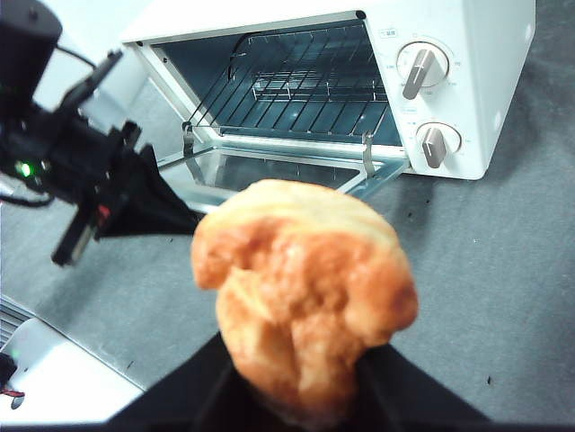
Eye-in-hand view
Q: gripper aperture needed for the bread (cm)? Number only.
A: 4.1
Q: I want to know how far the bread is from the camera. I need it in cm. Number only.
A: 7.7
